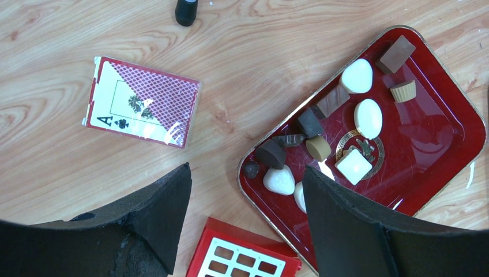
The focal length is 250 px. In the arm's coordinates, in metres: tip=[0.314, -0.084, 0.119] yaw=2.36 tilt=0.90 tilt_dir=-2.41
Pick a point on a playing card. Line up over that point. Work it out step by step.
Playing card: at (143, 98)
Going straight down, the gripper lands at: (240, 159)
Error right in the picture ≈ -0.089 m
Error up in the picture ≈ 0.055 m
Picture right, in the arm's axes = (cos(yaw), sin(yaw)) = (cos(2.36), sin(2.36)) = (-0.710, 0.704)
Picture up, in the arm's axes = (-sin(yaw), cos(yaw)) = (-0.704, -0.710)
Move = error right × picture right + error up × picture up = -0.089 × (-0.710, 0.704) + 0.055 × (-0.704, -0.710) = (0.024, -0.102) m
Goal = tip + move = (0.314, -0.084) + (0.024, -0.102) = (0.338, -0.186) m
Length of the move = √(0.024² + (-0.102)²) = 0.105 m
Lined up already (within 0.02 m)? 0.105 ≥ 0.02, so no
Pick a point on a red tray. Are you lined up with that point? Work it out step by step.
Red tray: at (430, 141)
Going straight down, the gripper lands at: (240, 159)
Error right in the picture ≈ 0.214 m
Error up in the picture ≈ 0.019 m
Picture right, in the arm's axes = (cos(yaw), sin(yaw)) = (cos(2.36), sin(2.36)) = (-0.710, 0.704)
Picture up, in the arm's axes = (-sin(yaw), cos(yaw)) = (-0.704, -0.710)
Move = error right × picture right + error up × picture up = 0.214 × (-0.710, 0.704) + 0.019 × (-0.704, -0.710) = (-0.165, 0.137) m
Goal = tip + move = (0.314, -0.084) + (-0.165, 0.137) = (0.149, 0.053) m
Length of the move = √((-0.165)² + 0.137²) = 0.214 m
Lined up (within 0.02 m)? 0.214 ≥ 0.02, so no
